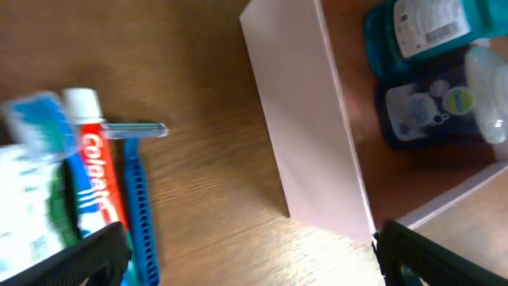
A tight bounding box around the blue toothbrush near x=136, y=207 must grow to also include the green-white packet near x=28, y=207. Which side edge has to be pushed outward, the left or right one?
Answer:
Left
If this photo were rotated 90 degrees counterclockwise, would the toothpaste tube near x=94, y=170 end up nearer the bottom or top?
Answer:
Bottom
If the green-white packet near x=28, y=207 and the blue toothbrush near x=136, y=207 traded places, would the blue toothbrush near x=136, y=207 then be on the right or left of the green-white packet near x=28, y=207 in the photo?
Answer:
Left
